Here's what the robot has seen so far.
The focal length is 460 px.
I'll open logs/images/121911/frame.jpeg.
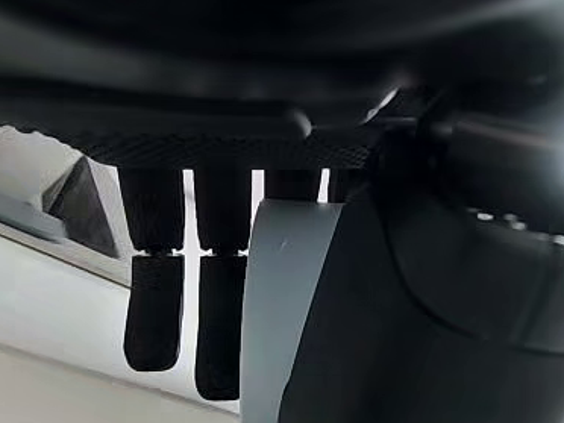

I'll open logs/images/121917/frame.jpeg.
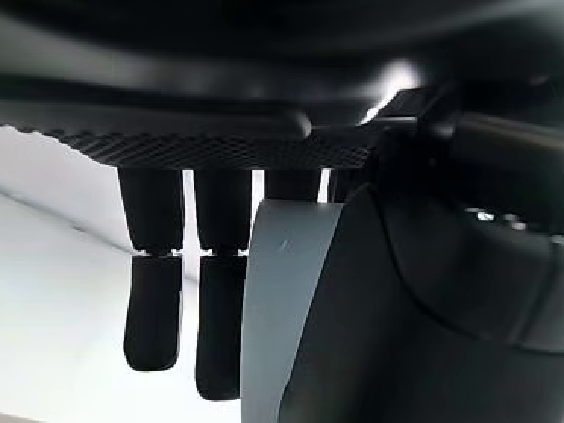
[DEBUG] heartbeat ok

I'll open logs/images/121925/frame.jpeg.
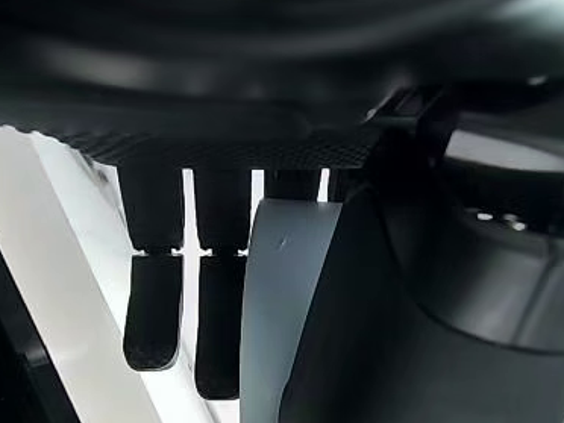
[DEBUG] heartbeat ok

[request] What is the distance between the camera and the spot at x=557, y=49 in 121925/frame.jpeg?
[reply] From the lens, the spot at x=557, y=49 in 121925/frame.jpeg is about 5.9 cm away.
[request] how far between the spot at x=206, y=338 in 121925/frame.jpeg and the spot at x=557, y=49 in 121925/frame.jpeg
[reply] A straight line from the spot at x=206, y=338 in 121925/frame.jpeg to the spot at x=557, y=49 in 121925/frame.jpeg would be 11.3 cm long.
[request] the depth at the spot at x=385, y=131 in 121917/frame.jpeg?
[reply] In camera coordinates, the spot at x=385, y=131 in 121917/frame.jpeg has a depth of 7.4 cm.
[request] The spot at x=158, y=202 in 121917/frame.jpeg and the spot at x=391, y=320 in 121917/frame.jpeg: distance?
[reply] distance from the spot at x=158, y=202 in 121917/frame.jpeg to the spot at x=391, y=320 in 121917/frame.jpeg is roughly 8.2 cm
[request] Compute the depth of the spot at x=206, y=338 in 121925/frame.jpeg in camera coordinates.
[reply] The range from the camera to the spot at x=206, y=338 in 121925/frame.jpeg is 13.7 cm.
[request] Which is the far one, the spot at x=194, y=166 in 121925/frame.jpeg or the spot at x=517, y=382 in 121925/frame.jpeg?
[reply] Between the spot at x=194, y=166 in 121925/frame.jpeg and the spot at x=517, y=382 in 121925/frame.jpeg, the more distant from the lens is the spot at x=194, y=166 in 121925/frame.jpeg.
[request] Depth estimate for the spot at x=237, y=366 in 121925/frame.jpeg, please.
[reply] The spot at x=237, y=366 in 121925/frame.jpeg has a depth from the camera of 13.3 cm.
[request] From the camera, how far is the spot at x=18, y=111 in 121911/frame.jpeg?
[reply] In camera coordinates, the spot at x=18, y=111 in 121911/frame.jpeg has a depth of 6.9 cm.
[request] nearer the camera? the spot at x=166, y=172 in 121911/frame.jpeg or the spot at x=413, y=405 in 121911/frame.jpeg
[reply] Looking at the spot at x=166, y=172 in 121911/frame.jpeg and the spot at x=413, y=405 in 121911/frame.jpeg, the camera sits closer to the spot at x=413, y=405 in 121911/frame.jpeg.
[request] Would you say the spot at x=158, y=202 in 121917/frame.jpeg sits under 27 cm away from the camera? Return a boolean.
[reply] True
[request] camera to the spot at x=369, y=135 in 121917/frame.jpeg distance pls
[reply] The scene depth at the spot at x=369, y=135 in 121917/frame.jpeg is 8.2 cm.
